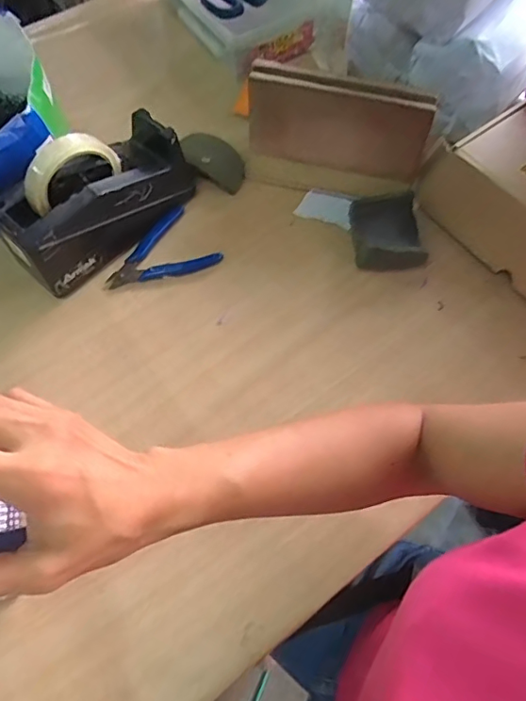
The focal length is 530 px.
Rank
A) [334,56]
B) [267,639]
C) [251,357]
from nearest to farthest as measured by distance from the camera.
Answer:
[267,639] < [251,357] < [334,56]

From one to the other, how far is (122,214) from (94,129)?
37.2cm

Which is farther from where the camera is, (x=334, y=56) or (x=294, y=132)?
(x=334, y=56)

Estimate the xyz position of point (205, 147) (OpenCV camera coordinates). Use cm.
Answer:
(-7.2, -25.6, 66.6)

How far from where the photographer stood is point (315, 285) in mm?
609

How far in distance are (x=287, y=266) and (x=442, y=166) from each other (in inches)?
8.76

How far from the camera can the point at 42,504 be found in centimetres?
24.0

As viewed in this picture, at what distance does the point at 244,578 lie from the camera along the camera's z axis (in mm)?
458

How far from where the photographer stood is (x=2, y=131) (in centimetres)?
50.0

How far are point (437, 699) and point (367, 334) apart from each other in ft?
1.263

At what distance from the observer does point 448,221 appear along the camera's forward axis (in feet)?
2.154

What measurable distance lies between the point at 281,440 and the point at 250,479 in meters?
0.040

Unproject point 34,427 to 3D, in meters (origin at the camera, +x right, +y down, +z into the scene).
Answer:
(-0.110, 0.037, 0.254)

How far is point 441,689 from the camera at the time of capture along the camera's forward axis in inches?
9.80

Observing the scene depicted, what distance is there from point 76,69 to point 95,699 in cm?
81.3

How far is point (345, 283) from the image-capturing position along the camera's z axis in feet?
2.019

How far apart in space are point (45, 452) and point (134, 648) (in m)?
0.278

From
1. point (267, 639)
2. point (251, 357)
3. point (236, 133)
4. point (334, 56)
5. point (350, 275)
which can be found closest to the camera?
point (267, 639)

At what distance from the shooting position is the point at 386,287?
61.3 cm

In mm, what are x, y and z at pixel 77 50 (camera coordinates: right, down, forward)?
(-273, -443, 780)

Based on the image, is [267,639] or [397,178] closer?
[267,639]

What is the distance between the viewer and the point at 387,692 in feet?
0.886
